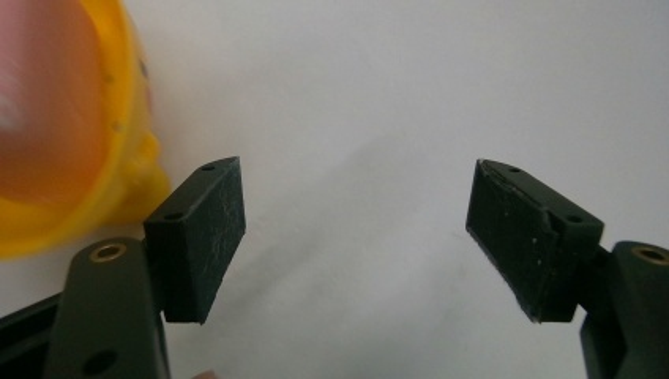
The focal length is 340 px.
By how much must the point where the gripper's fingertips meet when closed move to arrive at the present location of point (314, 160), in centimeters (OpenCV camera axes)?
(-1.4, -1.0, 5.9)

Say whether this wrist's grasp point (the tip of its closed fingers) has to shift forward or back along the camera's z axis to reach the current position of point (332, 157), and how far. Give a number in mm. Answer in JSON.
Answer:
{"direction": "forward", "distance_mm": 61}

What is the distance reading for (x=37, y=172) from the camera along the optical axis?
0.286 feet

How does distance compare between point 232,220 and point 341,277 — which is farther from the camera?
point 341,277

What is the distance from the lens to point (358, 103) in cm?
18.3

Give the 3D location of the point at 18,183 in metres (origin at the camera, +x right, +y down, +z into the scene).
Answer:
(-0.082, -0.002, 0.088)

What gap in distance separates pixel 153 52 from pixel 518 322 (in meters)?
0.221

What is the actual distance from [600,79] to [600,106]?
0.022 m

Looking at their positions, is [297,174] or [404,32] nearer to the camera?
[297,174]

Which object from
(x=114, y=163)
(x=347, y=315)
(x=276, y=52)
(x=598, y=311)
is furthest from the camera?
(x=276, y=52)

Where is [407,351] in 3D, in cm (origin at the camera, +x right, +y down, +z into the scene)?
(3.0, 6.7, 14.1)

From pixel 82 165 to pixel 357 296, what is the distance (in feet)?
0.356

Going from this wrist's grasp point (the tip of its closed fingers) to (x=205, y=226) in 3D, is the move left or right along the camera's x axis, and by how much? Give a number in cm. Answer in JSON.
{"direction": "left", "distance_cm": 3.6}

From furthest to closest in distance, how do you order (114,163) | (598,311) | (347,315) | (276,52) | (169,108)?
(276,52) > (169,108) > (347,315) > (114,163) > (598,311)

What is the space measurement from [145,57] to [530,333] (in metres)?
0.228

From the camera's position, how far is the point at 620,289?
0.062m

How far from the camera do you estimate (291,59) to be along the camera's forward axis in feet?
0.615

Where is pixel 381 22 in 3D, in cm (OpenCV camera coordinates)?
(2.8, -10.1, 20.7)

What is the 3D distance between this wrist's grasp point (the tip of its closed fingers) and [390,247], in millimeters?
61

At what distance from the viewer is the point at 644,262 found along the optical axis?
0.066 metres

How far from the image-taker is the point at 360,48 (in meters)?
0.197

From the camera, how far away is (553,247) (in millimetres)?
73

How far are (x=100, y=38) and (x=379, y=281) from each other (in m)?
0.137

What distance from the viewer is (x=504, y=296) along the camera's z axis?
15.5 cm

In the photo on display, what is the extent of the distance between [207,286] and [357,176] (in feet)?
0.324

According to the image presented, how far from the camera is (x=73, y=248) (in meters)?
0.139

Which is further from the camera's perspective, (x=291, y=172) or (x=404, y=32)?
(x=404, y=32)
